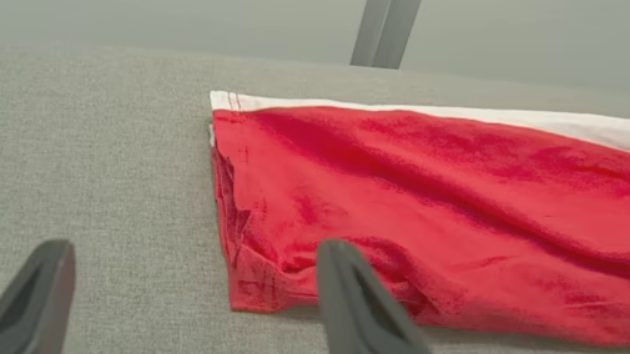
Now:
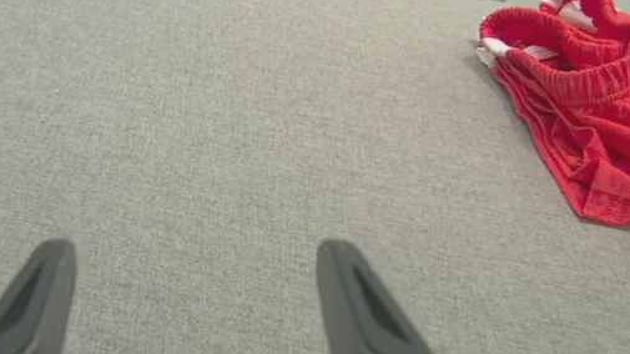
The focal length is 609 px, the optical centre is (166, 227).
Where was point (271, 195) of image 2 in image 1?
[176, 347]
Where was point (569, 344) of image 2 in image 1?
out of view
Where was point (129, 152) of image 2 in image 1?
hidden
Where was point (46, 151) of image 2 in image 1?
out of view
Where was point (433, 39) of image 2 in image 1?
hidden
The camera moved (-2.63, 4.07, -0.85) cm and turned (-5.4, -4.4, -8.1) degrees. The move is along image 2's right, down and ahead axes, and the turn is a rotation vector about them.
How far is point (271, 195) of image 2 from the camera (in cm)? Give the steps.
Match in image 1: (176, 347)
Lens distortion: small
Corrected for the turn = (176, 347) rotated by (5.4, 4.4, 8.1) degrees = (210, 292)
Shift in y = 292 - 195 = 97 px
Pixels from centre = 292 - 227 = 65 px
Depth = (focal length · move down - pixels from centre · move ahead) / shift = (609 · 4.07 - 65 · (-0.85)) / 97 = (2478.63 - (-55.25)) / 97 = 2533.88 / 97 = 26.1 cm
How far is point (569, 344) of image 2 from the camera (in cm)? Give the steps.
Match in image 1: out of view, so can't triangulate
Estimated depth ≈ 22.9 cm
